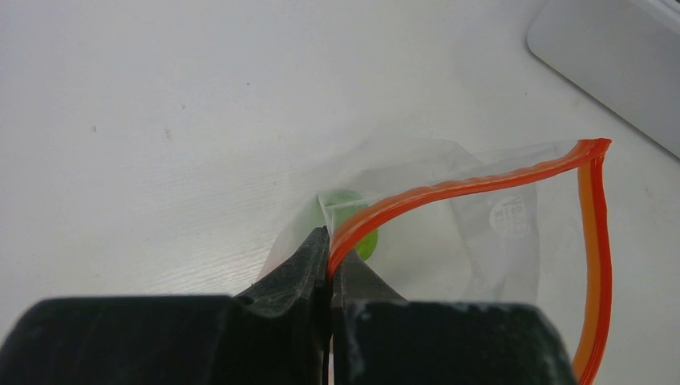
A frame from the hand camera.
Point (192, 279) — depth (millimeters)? 336 millimeters
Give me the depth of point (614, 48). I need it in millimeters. 384 millimeters
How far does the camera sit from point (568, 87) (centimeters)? 46.5 centimeters
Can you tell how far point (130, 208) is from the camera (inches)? 13.7 inches
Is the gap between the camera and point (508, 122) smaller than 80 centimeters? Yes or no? Yes
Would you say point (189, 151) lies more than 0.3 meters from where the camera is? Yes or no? Yes
